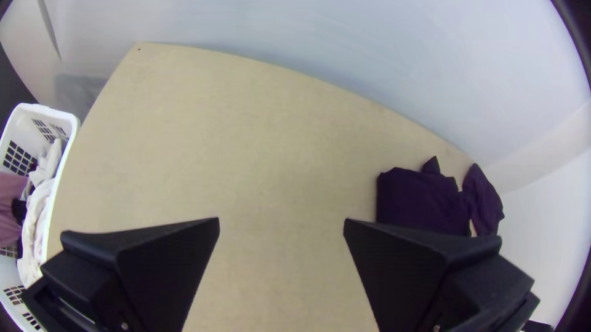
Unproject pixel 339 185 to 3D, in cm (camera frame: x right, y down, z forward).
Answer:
(10.2, 2.8, 35.6)

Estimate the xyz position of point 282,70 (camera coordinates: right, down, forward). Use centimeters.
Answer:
(0.4, -21.0, 41.4)

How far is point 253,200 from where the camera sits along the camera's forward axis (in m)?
0.308

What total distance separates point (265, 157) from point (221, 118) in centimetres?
10.1

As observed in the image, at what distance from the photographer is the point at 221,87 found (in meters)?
0.360

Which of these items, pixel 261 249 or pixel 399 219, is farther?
pixel 399 219

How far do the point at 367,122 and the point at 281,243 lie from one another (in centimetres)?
31.2

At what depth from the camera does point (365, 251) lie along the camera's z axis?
0.280 ft

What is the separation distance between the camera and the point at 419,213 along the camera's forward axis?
1.193 feet

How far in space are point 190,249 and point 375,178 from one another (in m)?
0.380

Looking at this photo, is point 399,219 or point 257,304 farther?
point 399,219

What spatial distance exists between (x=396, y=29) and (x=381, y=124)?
0.726ft

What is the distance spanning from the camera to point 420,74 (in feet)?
1.266

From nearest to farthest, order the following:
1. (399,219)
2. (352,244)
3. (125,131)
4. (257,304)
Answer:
(352,244)
(257,304)
(125,131)
(399,219)

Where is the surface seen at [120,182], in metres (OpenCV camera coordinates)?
(-0.245, 0.019, 0.259)

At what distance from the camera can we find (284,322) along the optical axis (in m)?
0.256

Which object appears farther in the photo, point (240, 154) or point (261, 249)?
point (240, 154)

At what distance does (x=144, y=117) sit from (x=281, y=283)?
34.8cm

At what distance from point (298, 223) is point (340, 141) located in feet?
0.583

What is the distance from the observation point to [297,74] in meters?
0.421

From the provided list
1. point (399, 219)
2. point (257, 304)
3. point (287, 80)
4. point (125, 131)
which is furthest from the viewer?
point (287, 80)

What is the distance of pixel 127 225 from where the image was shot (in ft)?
0.798

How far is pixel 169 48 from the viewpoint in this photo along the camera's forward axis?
14.25 inches
